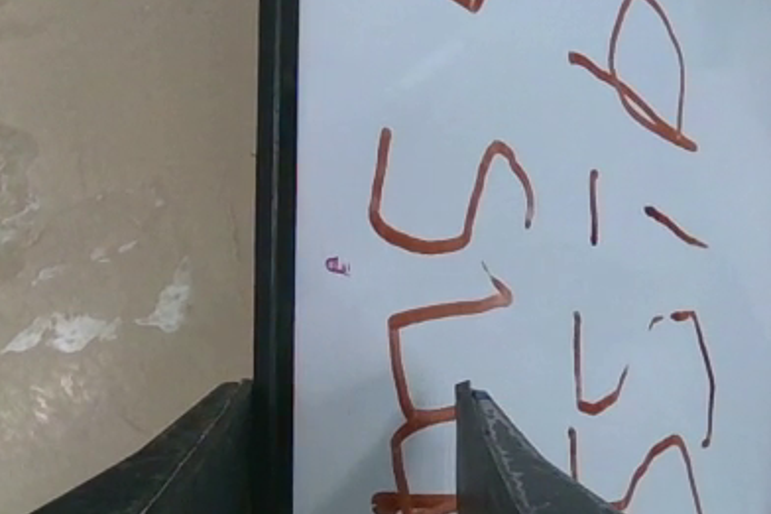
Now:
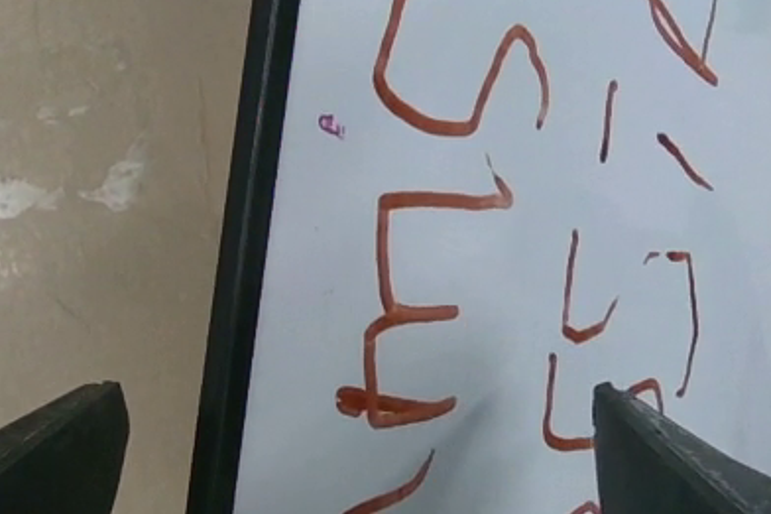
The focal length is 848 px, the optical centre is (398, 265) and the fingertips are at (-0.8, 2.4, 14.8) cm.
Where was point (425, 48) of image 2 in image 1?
[413, 180]
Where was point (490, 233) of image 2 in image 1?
[495, 330]
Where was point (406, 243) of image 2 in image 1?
[417, 354]
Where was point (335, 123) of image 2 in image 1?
[340, 263]
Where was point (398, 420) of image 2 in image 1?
out of view
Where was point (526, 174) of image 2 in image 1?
[521, 271]
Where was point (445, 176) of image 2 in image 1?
[446, 288]
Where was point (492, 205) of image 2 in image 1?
[494, 306]
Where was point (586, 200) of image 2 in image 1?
[582, 282]
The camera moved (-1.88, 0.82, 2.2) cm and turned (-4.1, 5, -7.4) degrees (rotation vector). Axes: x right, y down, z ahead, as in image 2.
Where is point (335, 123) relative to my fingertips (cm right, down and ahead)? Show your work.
Match in image 1: (340, 263)
Lens distortion: small
Corrected for the turn = (340, 263) rotated by (4.1, -5, 7.4) degrees = (270, 190)
Parallax in y = 190 − 123 = 67 px
Pixels from centre = 190 − 265 = -75 px
Depth = (focal length × move down − pixels from centre × move ahead) / parallax = (848 × 0.82 − (-75) × 2.2) / 67 = (695.36 − (-165)) / 67 = 860.36 / 67 = 12.8 cm
Right of the camera = (x − centre x) × depth / focal length = (335 − 398) × 12.8 / 848 = -1.0 cm
Down from the camera = (y − centre y) × depth / focal length = (123 − 265) × 12.8 / 848 = -2.1 cm
From the fingertips = (right, down, depth) − fingertips = (-1.0, -2.1, 12.8) − (-0.8, 2.4, 14.8) = (-0.2, -4.5, -2.0) cm
If I closed now, would that point be between the fingertips? no
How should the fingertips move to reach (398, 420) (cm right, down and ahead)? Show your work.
Match in image 1: out of view, so can't triangulate
Estimated depth ≈ 15.0 cm
Right of the camera = (x − centre x) × depth / focal length = (398 − 398) × 15.0 / 848 = 0.0 cm
Down from the camera = (y − centre y) × depth / focal length = (420 − 265) × 15.0 / 848 = 2.7 cm
From the fingertips = (right, down, depth) − fingertips = (0.0, 2.7, 15.0) − (-0.8, 2.4, 14.8) = (0.8, 0.3, 0.2) cm
If I closed now, would that point be between the fingertips? yes
